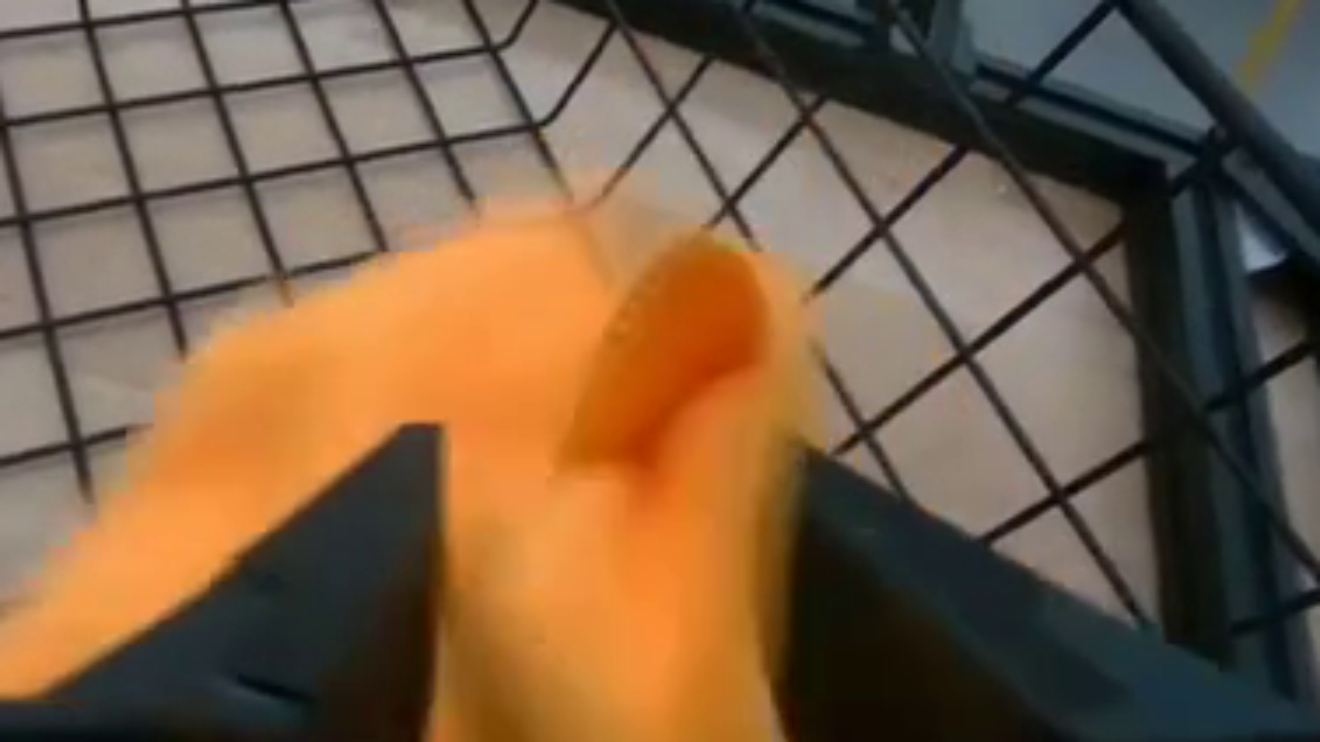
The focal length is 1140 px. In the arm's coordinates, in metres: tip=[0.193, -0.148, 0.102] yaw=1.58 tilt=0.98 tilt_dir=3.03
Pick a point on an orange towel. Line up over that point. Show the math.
Orange towel: at (526, 442)
Going straight down, the gripper lands at: (605, 464)
Gap right in the picture ~ -0.008 m
Gap up in the picture ~ 0.000 m
Picture right, in the arm's axes = (cos(yaw), sin(yaw)) = (cos(1.58), sin(1.58)) = (-0.009, 1.000)
Picture up, in the arm's axes = (-sin(yaw), cos(yaw)) = (-1.000, -0.009)
Move = gap right * picture right + gap up * picture up = -0.008 * (-0.009, 1.000) + 0.000 * (-1.000, -0.009) = (0.000, -0.008) m
Target = tip + move = (0.193, -0.148) + (0.000, -0.008) = (0.193, -0.156) m
Distance to move = sqrt(0.000**2 + (-0.008)**2) = 0.008 m
Already lined up (within 0.02 m)? 0.008 < 0.02, so yes
